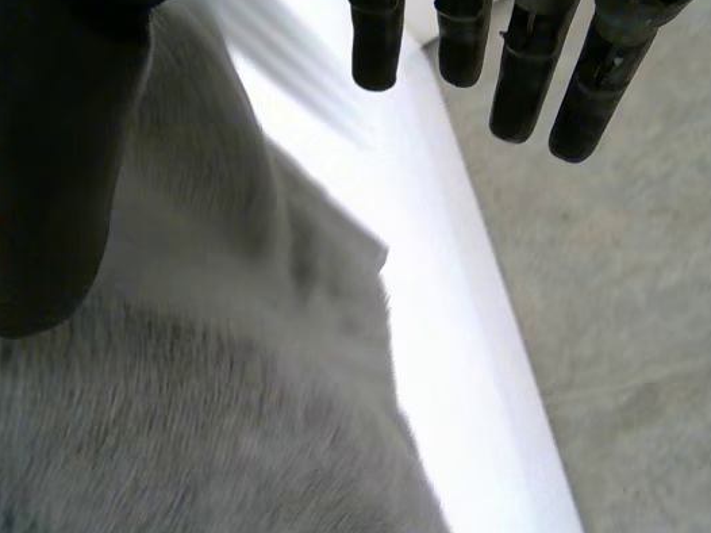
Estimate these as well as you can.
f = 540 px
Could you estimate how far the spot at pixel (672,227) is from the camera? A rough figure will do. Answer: Approximately 23 inches
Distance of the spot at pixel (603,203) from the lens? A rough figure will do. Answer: Approximately 25 inches
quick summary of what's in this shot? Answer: A fuzzy grey towel-like cloth lies on a bright white surface, with black robot fingers at the edges and a mottled grey floor-like area on the right.
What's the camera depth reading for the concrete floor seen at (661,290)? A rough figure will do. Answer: Approximately 23 inches
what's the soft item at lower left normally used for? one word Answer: Drying
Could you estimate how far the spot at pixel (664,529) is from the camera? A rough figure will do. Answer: Approximately 22 inches
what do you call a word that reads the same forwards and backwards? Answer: It's called a palindrome.
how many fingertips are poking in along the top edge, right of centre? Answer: four fingertips
